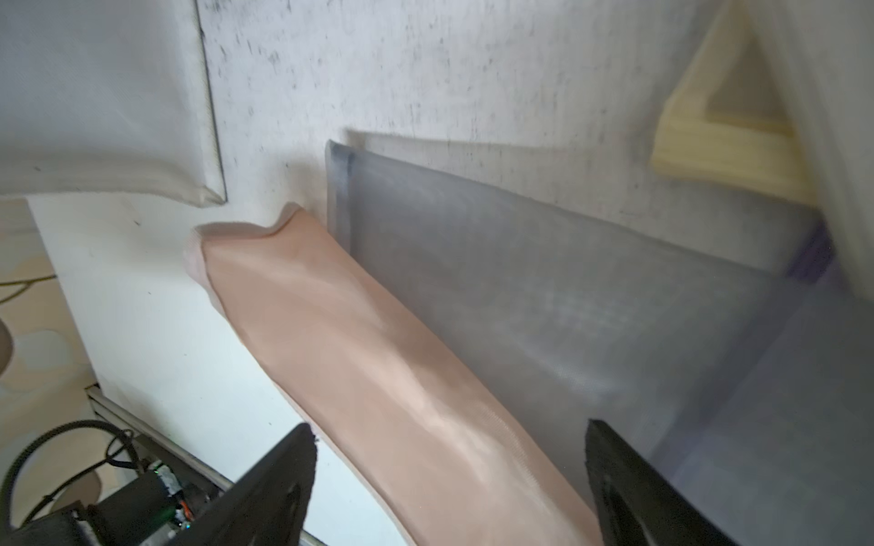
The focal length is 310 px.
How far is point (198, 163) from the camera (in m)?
0.191
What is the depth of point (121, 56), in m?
0.154
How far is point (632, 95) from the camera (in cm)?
9.2
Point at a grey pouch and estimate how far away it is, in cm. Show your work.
Pixel: (544, 292)
Opposite edges: (565, 475), (633, 232)
Span in pixels = sqrt((633 - 565)^2 + (475 - 232)^2) = 252 px
Physical span ≈ 10.0 cm
Depth = focal length * physical span / span in pixels = 310 * 10.0 / 252 = 12.3 cm
